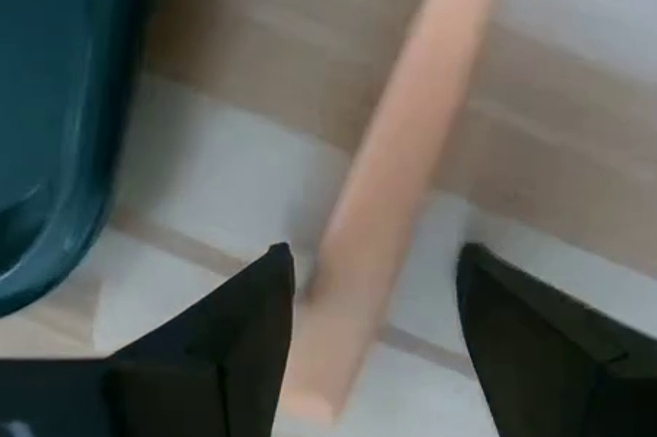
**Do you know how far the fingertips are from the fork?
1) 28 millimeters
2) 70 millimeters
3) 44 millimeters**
1

